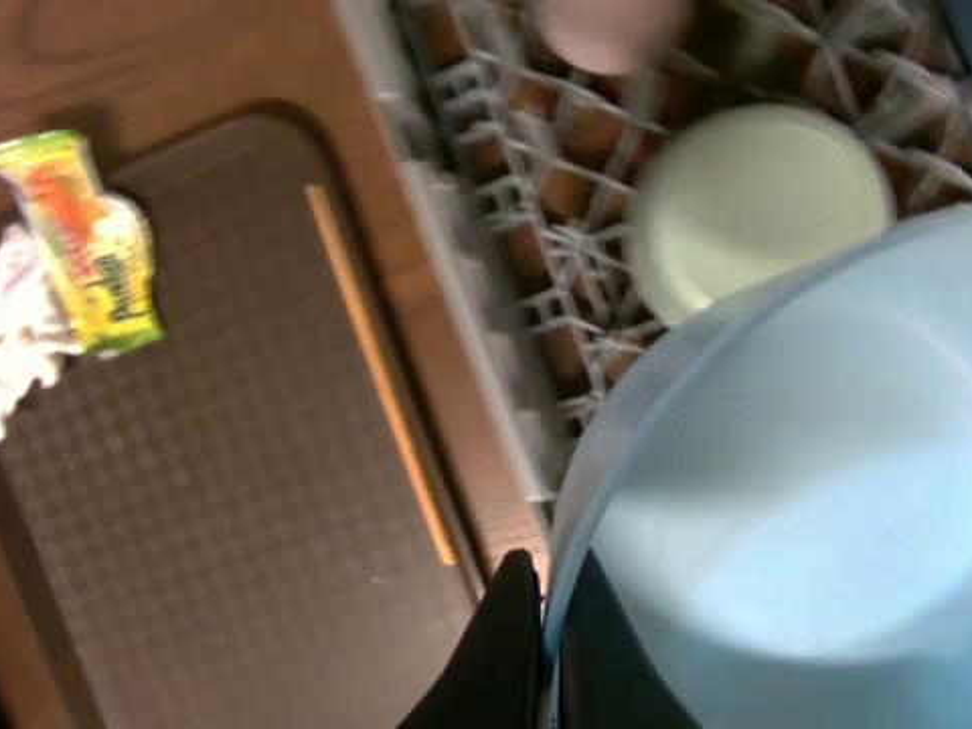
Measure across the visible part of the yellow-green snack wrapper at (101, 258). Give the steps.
Physical size ≈ 13.1 cm
Edge pixels: (35, 137), (147, 343)
Size in pixels = √((147 − 35)² + (343 − 137)²) = 234 px
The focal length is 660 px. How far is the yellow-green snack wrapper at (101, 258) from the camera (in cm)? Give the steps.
Distance from the camera = focal length × physical size / size in pixels = 660 × 13.1 / 234 = 36.9 cm
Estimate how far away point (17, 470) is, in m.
0.43
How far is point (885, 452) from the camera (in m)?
0.13
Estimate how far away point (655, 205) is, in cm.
28.3
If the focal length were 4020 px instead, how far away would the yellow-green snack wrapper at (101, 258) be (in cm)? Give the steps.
Distance from the camera = focal length × physical size / size in pixels = 4020 × 13.1 / 234 = 225.1 cm
